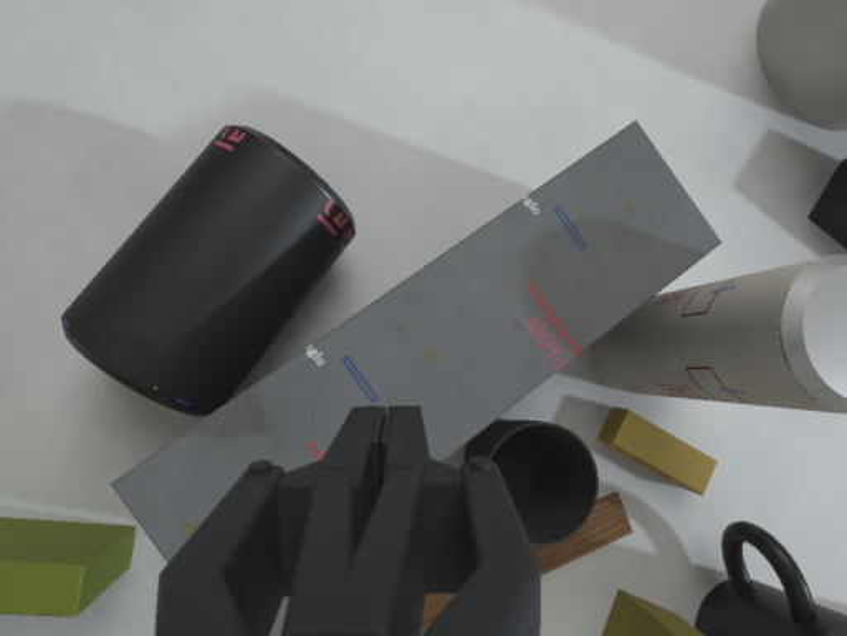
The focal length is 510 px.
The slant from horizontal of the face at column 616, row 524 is 0 deg.
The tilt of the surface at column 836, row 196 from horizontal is 90 deg.
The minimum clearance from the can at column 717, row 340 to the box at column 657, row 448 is 1cm.
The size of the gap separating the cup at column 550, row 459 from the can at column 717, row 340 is 5cm.
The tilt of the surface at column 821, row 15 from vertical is 5 deg.
